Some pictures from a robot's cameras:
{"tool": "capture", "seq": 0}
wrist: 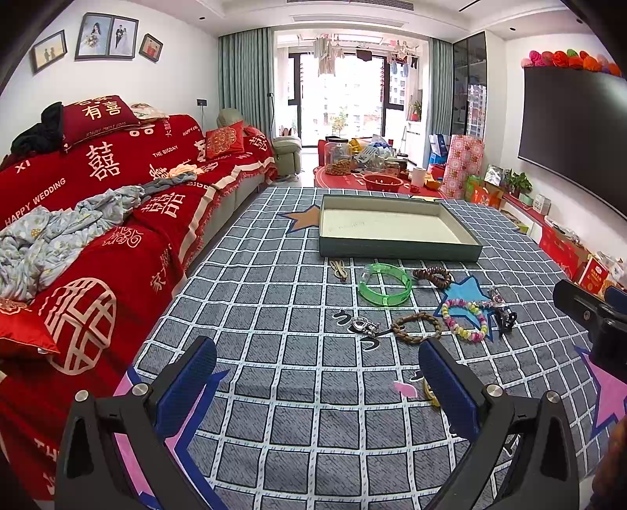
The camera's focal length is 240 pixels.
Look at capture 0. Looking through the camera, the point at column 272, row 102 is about 2846 millimeters away.
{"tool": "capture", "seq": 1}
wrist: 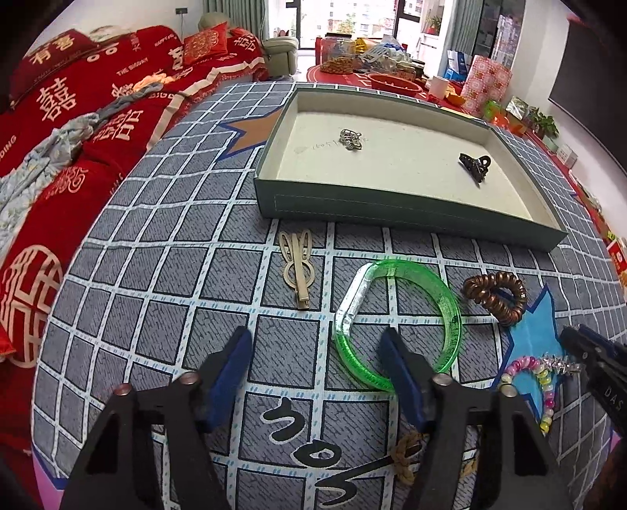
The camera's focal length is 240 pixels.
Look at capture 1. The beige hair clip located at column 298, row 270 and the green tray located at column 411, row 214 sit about 86 millimeters from each other.
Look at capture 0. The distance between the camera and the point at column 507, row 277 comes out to 330 millimeters.
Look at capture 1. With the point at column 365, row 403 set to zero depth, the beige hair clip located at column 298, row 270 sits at 35 millimeters.
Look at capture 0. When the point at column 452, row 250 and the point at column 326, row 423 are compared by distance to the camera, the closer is the point at column 326, row 423.
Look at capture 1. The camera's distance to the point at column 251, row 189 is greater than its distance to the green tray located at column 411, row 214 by 33 millimeters.
